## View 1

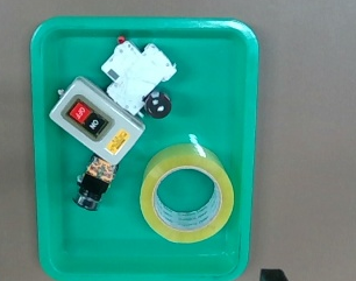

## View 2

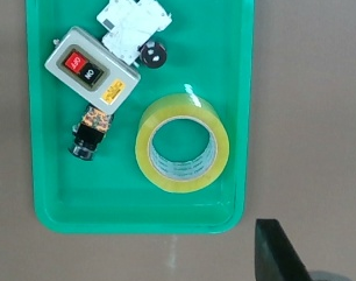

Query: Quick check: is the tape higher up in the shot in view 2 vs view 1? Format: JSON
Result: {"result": "yes"}
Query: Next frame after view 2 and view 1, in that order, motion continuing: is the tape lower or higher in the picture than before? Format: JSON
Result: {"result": "lower"}
